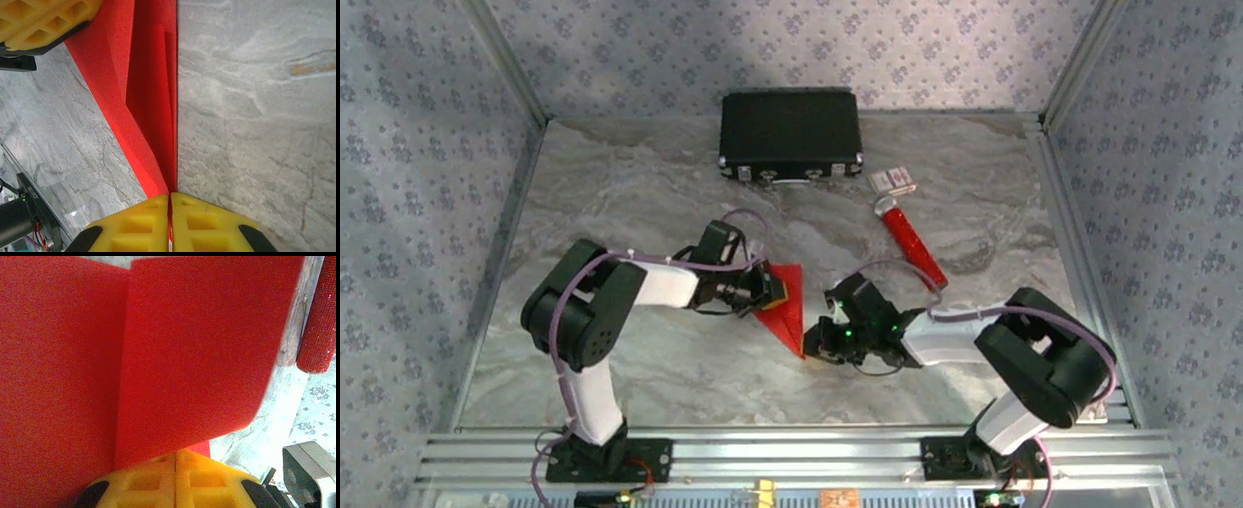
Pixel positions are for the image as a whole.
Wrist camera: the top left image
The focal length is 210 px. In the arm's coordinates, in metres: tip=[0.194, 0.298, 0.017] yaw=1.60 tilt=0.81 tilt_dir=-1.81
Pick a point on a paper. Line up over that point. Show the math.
Paper: pixel (150, 94)
Where the gripper would land: (175, 201)
Offset right in the image: about -0.012 m
Offset up in the image: about 0.048 m
Image right, in the arm's axes = (cos(yaw), sin(yaw)) = (cos(1.60), sin(1.60)) = (-0.029, 1.000)
Image up, in the arm's axes = (-sin(yaw), cos(yaw)) = (-1.000, -0.029)
Move = offset right * image right + offset up * image up = -0.012 * (-0.029, 1.000) + 0.048 * (-1.000, -0.029) = (-0.048, -0.013) m
New position = tip + move = (0.194, 0.298) + (-0.048, -0.013) = (0.146, 0.285) m
Length of the move = sqrt((-0.048)^2 + (-0.013)^2) = 0.050 m
Lined up before the move (within 0.02 m)? 0.050 >= 0.02, so no
